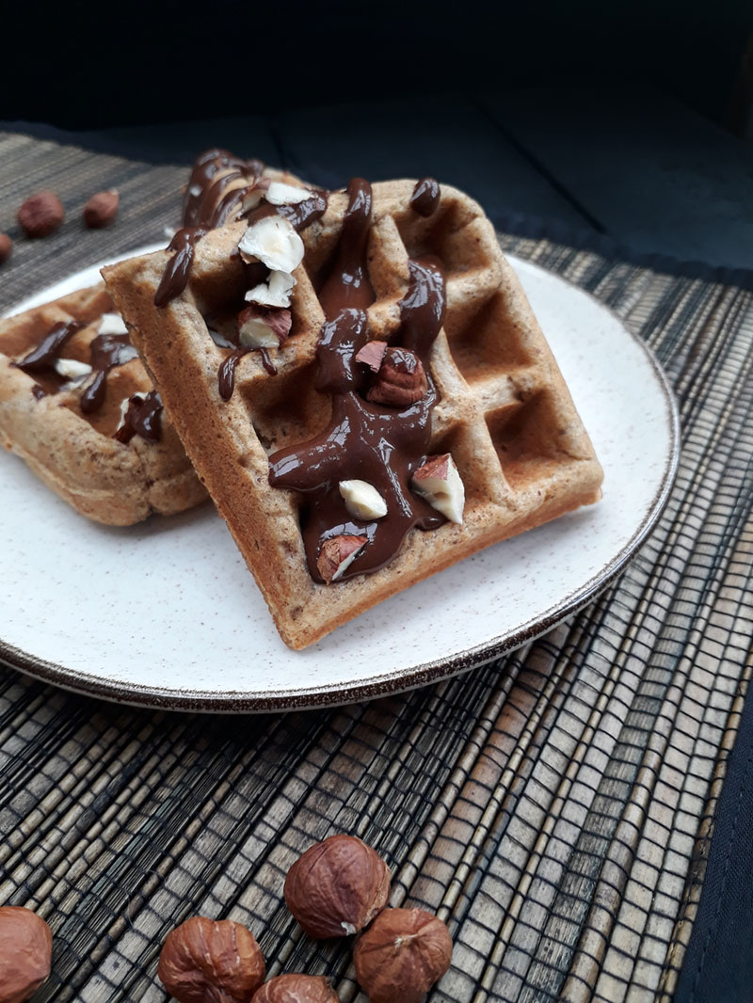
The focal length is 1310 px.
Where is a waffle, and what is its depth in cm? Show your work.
Position in the image: (288, 405)
Edge pixels: (139, 349), (589, 441)
Size in the image = sqrt((589 - 139)^2 + (441 - 349)^2) = 459 px
Physical size ≈ 9.3 cm
Depth = focal length * physical size / size in the image = 1310 * 9.3 / 459 = 26.5 cm
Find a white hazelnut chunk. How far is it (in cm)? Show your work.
Position in the image: (440, 486)
Edge pixels: (427, 457), (460, 522)
Size in the image = sqrt((460 - 427)^2 + (522 - 457)^2) = 73 px
Physical size ≈ 1.4 cm
Depth = focal length * physical size / size in the image = 1310 * 1.4 / 73 = 25.1 cm
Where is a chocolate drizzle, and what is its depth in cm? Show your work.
Position in the image: (365, 427)
Edge pixels: (344, 575), (410, 262)
Size in the image = sqrt((410 - 344)^2 + (575 - 262)^2) = 320 px
Physical size ≈ 6.2 cm
Depth = focal length * physical size / size in the image = 1310 * 6.2 / 320 = 25.4 cm
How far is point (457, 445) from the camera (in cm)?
27.0
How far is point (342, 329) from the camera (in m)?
0.26
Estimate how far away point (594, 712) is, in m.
0.26
